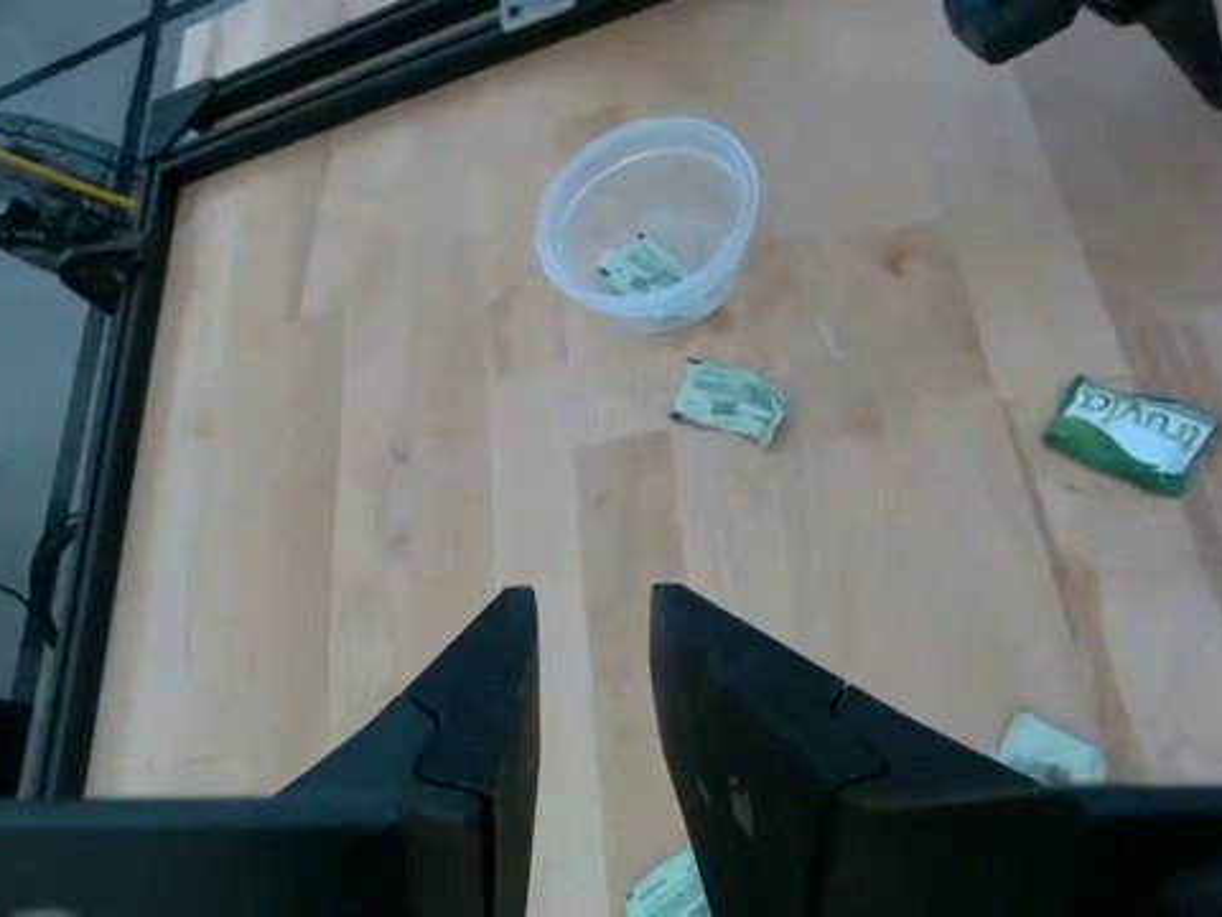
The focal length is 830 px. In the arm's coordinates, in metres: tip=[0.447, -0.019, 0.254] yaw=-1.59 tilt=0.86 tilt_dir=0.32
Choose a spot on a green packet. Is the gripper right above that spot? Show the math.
Green packet: pixel (1134, 434)
Where the gripper would land: (775, 776)
Error right in the image ≈ 0.152 m
Error up in the image ≈ 0.117 m
Image right, in the arm's axes = (cos(yaw), sin(yaw)) = (cos(-1.59), sin(-1.59)) = (-0.019, -1.000)
Image up, in the arm's axes = (-sin(yaw), cos(yaw)) = (1.000, -0.019)
Move = error right * image right + error up * image up = 0.152 * (-0.019, -1.000) + 0.117 * (1.000, -0.019) = (0.114, -0.154) m
Target = tip + move = (0.447, -0.019) + (0.114, -0.154) = (0.561, -0.173) m
Distance to move = sqrt(0.114^2 + (-0.154)^2) = 0.192 m
Lined up (within 0.02 m)? 0.192 >= 0.02, so no
